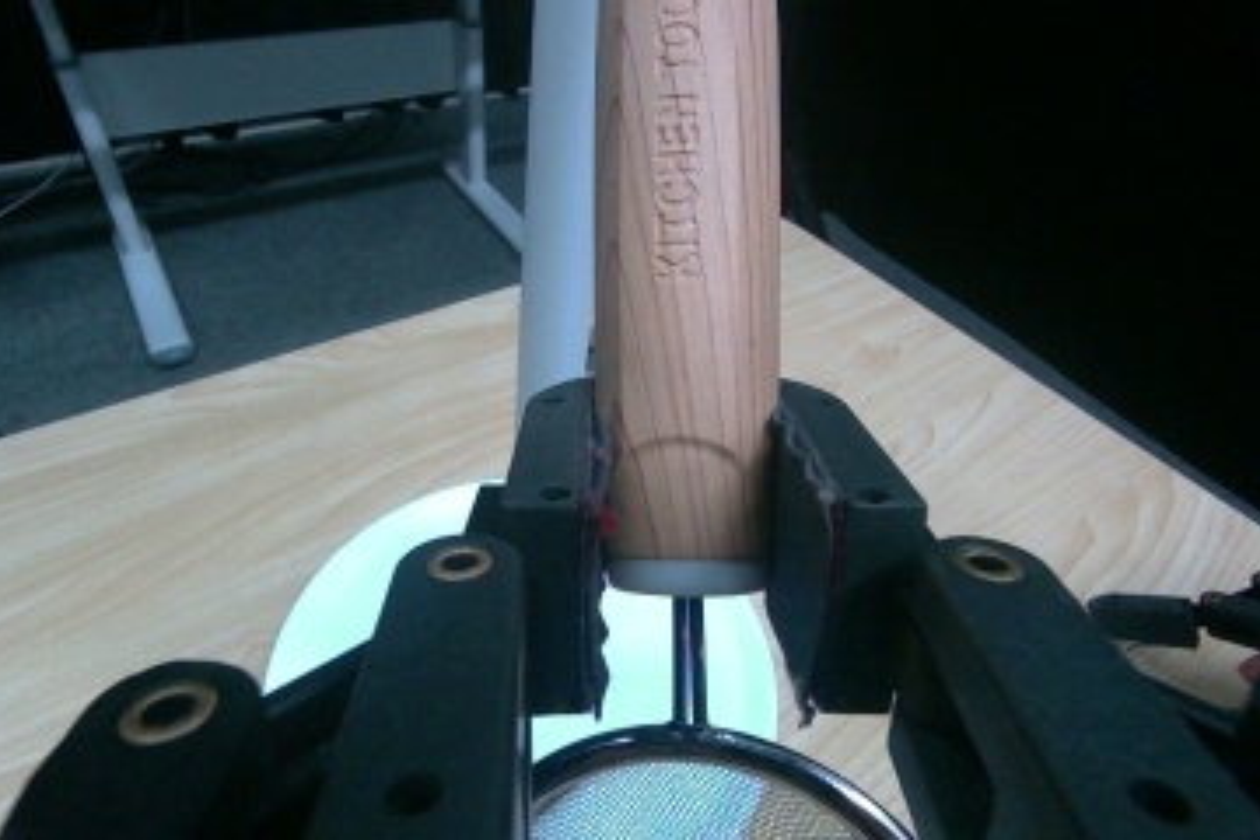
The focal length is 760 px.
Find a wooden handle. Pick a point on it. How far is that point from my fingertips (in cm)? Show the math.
Where the fingertips would meet: at (677, 433), depth ≈ 11.2 cm
Wooden handle: at (687, 50), depth ≈ 9.6 cm
Ahead = object depth − fingertip depth = 9.6 − 11.2 = -1.6 cm
Right of the fingertips ≈ 0.0 cm
Down from the fingertips ≈ -4.9 cm
Straight-line distance = √(ahead² + right² + down²) = √((-1.6)² + 0.0² + (-4.9)²) = 5.2 cm
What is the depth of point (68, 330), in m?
1.29
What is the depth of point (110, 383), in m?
1.21
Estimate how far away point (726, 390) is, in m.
0.10
